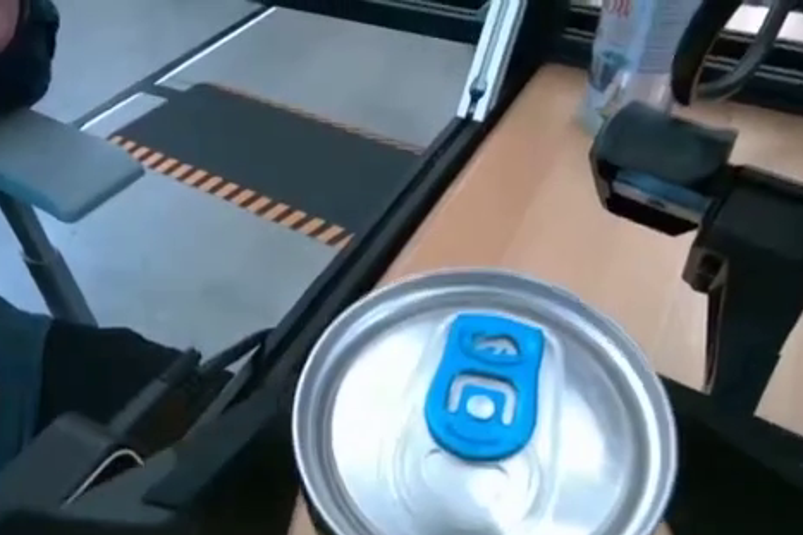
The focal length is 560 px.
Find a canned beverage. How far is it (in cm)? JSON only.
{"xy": [485, 420], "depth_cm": 8.5}
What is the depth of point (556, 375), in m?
0.09
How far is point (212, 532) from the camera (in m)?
0.07
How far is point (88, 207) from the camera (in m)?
0.49
